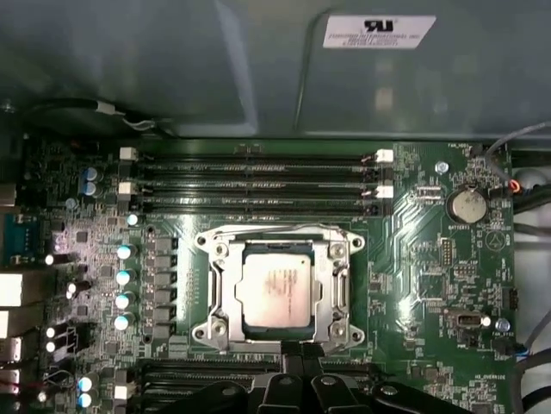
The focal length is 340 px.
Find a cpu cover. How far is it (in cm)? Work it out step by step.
Position in the image: (331, 289)
Edges: (207, 286), (348, 288)
Apparent size = sqrt((348 - 207)^2 + (288 - 286)^2) = 141 px
True size: about 8.3 cm
Distance = focal length * true size / apparent size = 340 * 8.3 / 141 = 20.0 cm
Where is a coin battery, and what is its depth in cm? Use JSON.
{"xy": [467, 206], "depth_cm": 20.1}
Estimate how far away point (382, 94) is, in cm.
14.6
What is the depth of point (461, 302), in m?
0.204
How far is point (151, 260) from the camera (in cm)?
20.7
